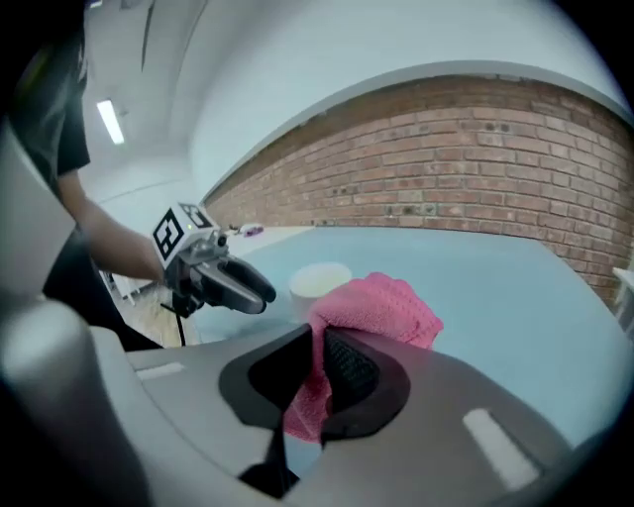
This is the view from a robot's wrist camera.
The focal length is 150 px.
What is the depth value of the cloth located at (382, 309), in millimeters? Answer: Roughly 95 mm.
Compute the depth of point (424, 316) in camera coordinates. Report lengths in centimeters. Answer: Point (424, 316) sits about 9.3 cm away.
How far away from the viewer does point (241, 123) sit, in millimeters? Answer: I'd estimate 928 mm.
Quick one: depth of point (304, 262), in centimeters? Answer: 47.9 cm from the camera.
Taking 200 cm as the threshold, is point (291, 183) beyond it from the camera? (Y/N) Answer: N.
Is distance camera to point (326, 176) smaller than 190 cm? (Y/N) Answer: Y.
